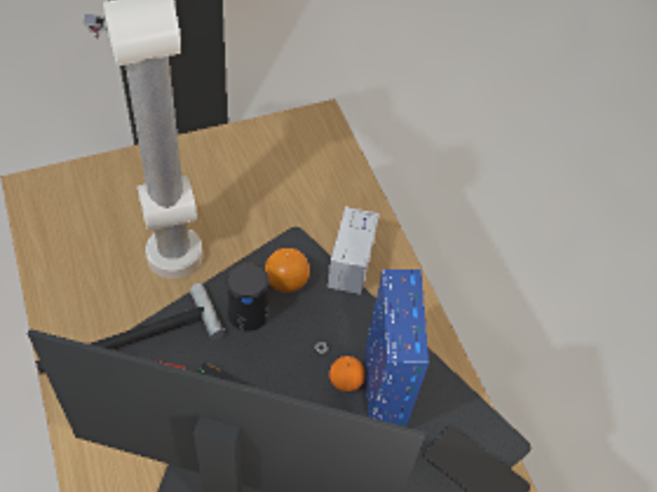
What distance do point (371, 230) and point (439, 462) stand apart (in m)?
0.43

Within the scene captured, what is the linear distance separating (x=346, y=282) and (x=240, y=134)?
451mm

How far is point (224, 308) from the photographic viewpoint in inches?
57.96

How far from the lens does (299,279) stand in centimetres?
145.8

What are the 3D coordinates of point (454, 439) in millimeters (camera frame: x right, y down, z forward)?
(203, 317, 1333)

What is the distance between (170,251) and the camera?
4.832ft

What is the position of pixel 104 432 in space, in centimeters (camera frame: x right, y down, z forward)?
(-33.7, 27.7, 116.4)

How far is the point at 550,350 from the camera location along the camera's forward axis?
2.32 meters

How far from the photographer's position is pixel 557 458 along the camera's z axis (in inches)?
83.26

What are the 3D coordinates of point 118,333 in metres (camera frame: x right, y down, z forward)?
(-0.372, 0.153, 1.395)

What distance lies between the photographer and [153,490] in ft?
4.08

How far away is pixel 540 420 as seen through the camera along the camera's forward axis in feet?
7.15

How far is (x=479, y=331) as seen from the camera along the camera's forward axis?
2341 mm

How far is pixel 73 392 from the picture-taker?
107.7 centimetres
